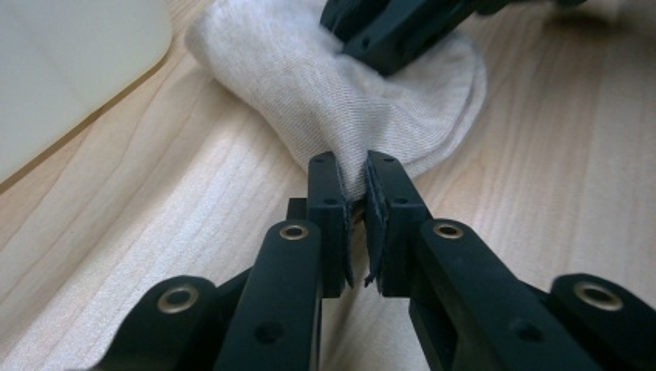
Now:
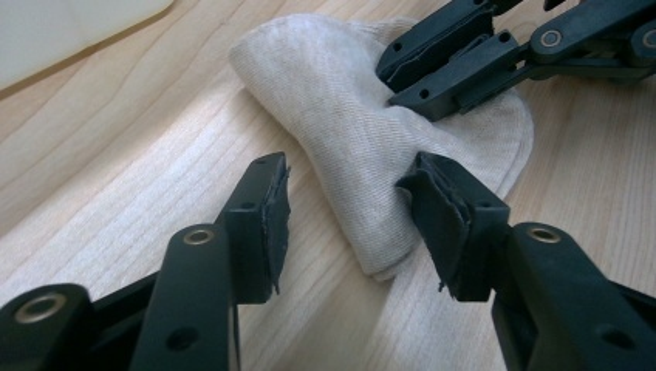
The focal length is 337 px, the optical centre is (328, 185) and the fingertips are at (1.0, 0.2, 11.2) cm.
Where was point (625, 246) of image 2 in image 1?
out of view
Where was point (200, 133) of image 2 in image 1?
[209, 185]
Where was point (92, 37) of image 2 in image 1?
[94, 103]
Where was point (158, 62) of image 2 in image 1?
[160, 116]
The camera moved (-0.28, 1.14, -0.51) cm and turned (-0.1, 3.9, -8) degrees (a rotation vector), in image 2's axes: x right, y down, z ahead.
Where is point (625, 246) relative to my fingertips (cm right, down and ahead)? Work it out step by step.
Match in image 1: out of view, so can't triangulate
Depth by eye ≈ 13.1 cm
Right of the camera ≈ 11.7 cm
Down from the camera ≈ 2.4 cm
Offset = (right, down, depth) − fingertips = (11.7, 2.4, 13.1) − (1.0, 0.2, 11.2) = (10.7, 2.2, 1.9) cm
Would closing now pinch that exact spot? no
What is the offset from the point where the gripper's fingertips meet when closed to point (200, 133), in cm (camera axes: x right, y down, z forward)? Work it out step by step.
Match in image 1: (209, 185)
Lens distortion: small
Corrected for the turn = (209, 185) rotated by (0.1, -3.9, 8) degrees = (184, 166)
Disparity in y = 166 − 133 = 33 px
Pixels from centre = 166 − 185 = -19 px
Depth = (focal length × move down − pixels from centre × move ahead) / disparity = (337 × 1.14 − (-19) × (-0.51)) / 33 = (384.18 − 9.69) / 33 = 374.49 / 33 = 11.3 cm
Right of the camera = (x − centre x) × depth / focal length = (200 − 328) × 11.3 / 337 = -4.3 cm
Down from the camera = (y − centre y) × depth / focal length = (133 − 185) × 11.3 / 337 = -1.7 cm
Offset = (right, down, depth) − fingertips = (-4.3, -1.7, 11.3) − (1.0, 0.2, 11.2) = (-5.3, -1.9, 0.1) cm
Would closing now pinch that exact spot? no
